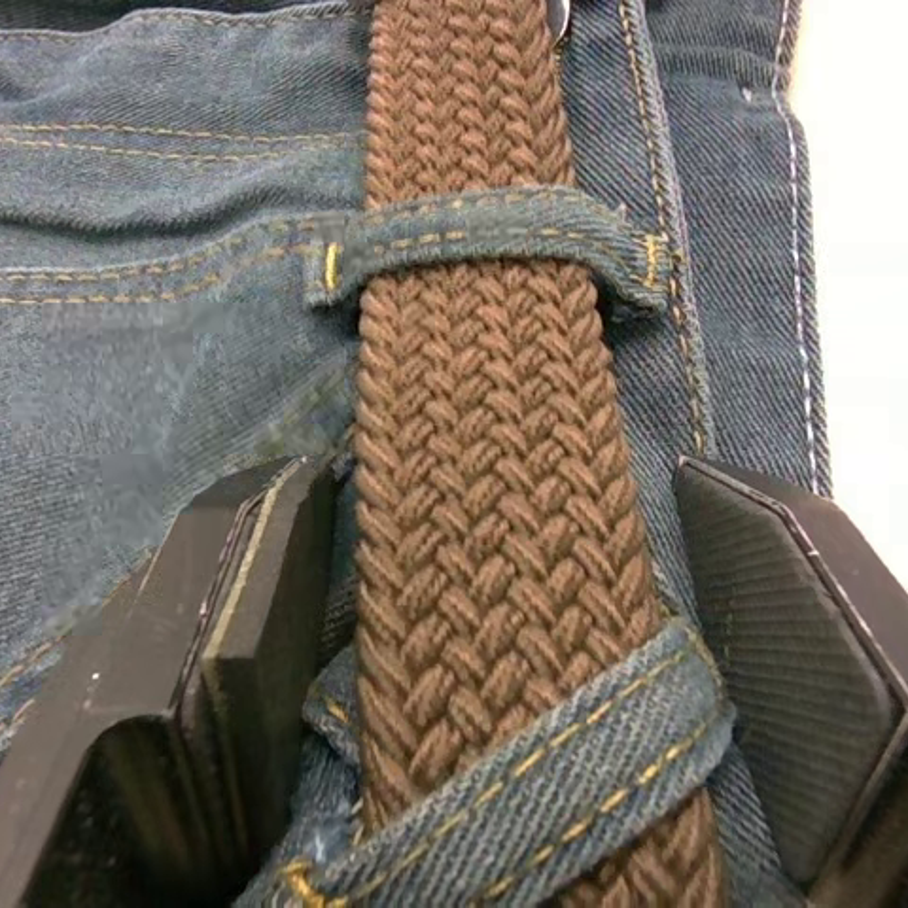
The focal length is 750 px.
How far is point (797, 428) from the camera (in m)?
0.10
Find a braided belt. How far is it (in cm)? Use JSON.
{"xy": [506, 557], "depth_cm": 7.3}
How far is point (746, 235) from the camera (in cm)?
11.5
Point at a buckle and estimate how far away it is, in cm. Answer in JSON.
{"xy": [139, 789], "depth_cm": 5.5}
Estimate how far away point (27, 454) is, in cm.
10.2
